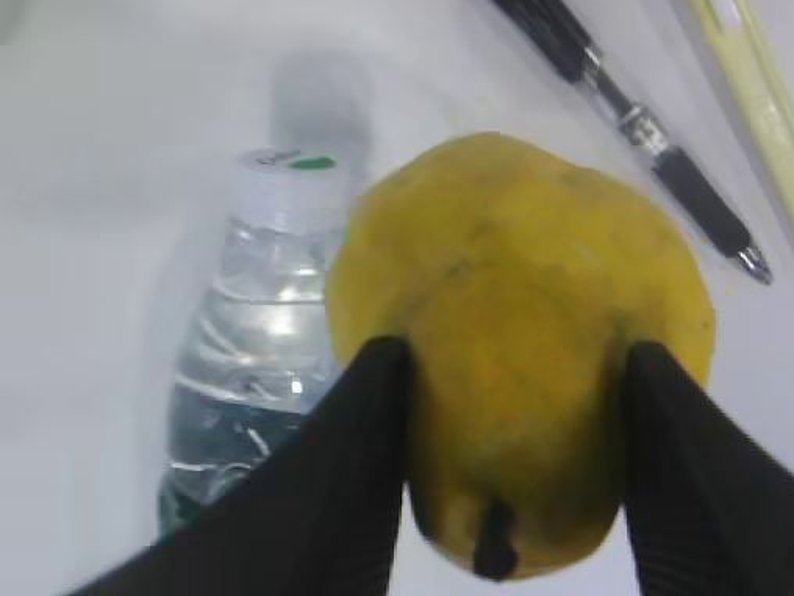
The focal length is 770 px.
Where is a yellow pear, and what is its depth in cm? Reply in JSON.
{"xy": [519, 266], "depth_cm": 11.6}
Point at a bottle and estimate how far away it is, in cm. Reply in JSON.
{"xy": [255, 362], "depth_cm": 21.5}
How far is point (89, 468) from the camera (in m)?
0.278
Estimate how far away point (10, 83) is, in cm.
24.3
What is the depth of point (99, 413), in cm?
27.2
